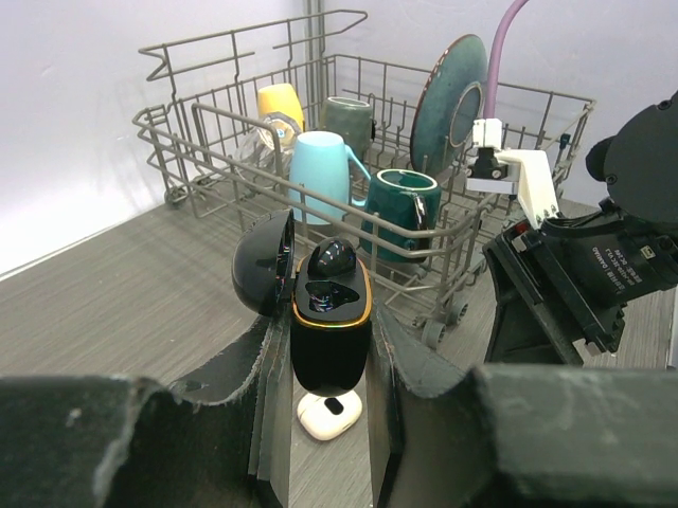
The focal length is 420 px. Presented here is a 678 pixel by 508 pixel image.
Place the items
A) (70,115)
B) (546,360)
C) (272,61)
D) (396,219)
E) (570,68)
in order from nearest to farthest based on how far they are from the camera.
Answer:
(546,360) → (396,219) → (70,115) → (570,68) → (272,61)

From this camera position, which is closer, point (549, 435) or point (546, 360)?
point (549, 435)

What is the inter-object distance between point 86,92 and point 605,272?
24.58 inches

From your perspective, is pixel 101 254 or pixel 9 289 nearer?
pixel 9 289

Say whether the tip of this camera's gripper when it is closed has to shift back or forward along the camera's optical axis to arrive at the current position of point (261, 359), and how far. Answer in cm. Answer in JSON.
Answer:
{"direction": "back", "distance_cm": 5.9}

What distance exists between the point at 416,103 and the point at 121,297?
620 mm

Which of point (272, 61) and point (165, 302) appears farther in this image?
point (272, 61)

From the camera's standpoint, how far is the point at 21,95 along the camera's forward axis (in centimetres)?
49.5

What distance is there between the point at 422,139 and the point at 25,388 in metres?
0.572

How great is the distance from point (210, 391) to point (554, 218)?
25.2 centimetres

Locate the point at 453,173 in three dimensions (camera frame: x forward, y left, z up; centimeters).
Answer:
(58.4, -16.0, 11.7)

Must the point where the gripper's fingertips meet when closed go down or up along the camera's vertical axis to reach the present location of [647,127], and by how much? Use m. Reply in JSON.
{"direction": "up", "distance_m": 0.074}

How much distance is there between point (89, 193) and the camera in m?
0.600

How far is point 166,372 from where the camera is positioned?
1.329 feet

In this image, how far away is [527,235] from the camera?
255 mm

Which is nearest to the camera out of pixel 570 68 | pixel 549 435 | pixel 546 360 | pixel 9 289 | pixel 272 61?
pixel 549 435

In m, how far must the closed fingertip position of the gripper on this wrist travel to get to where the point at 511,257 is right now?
0.156

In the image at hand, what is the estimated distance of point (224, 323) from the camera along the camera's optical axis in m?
0.459

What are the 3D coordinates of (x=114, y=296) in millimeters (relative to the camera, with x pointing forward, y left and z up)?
(490, 267, -48)

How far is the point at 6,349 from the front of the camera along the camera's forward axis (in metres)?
0.424

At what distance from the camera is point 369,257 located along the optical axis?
0.488 metres

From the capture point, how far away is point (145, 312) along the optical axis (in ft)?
1.540

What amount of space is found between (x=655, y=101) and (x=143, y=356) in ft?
2.452

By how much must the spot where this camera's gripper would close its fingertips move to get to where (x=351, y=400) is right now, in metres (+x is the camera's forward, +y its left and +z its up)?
(0.210, -0.013, -0.106)

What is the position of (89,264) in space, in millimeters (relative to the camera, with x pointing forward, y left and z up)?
(541, 329, -10)

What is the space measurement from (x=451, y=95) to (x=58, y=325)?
55.3cm

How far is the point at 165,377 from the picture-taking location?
399mm
